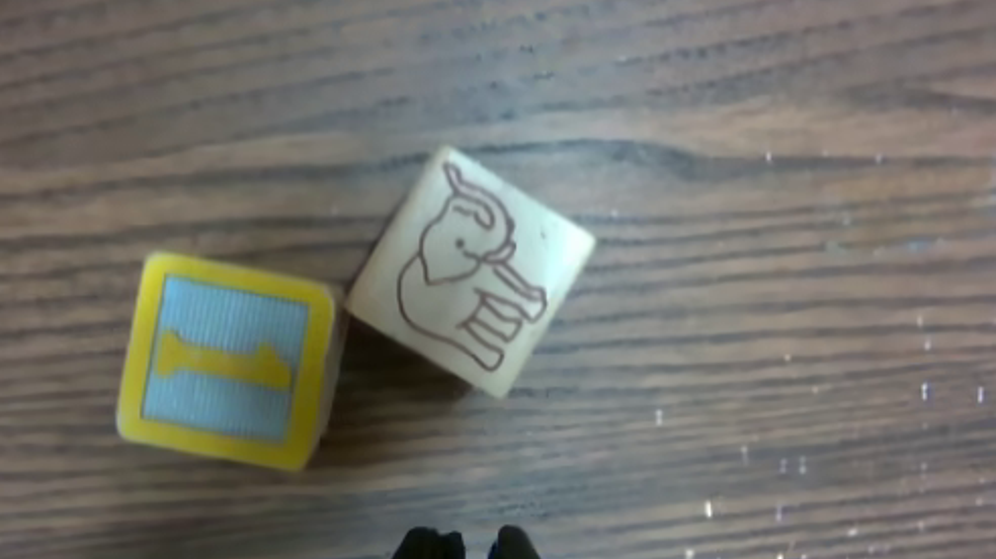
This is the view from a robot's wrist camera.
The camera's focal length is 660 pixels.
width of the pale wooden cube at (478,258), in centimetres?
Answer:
2.9 centimetres
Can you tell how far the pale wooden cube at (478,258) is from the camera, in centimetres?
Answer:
10.3 centimetres
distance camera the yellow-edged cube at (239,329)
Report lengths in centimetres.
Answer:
10.2 centimetres
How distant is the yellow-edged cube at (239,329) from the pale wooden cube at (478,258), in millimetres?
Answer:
39 millimetres
